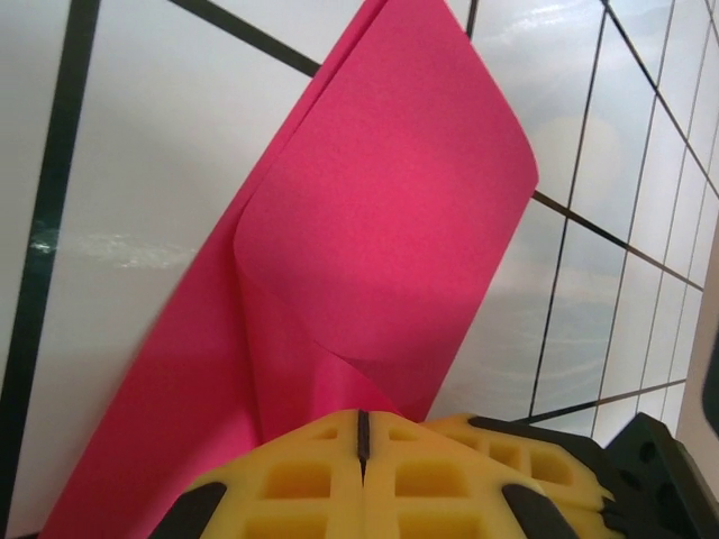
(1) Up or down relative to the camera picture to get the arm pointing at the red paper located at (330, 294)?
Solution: up
